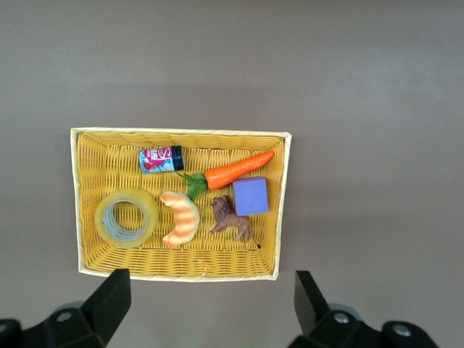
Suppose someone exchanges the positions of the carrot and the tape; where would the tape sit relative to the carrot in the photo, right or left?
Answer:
right
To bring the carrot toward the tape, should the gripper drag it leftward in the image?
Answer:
yes
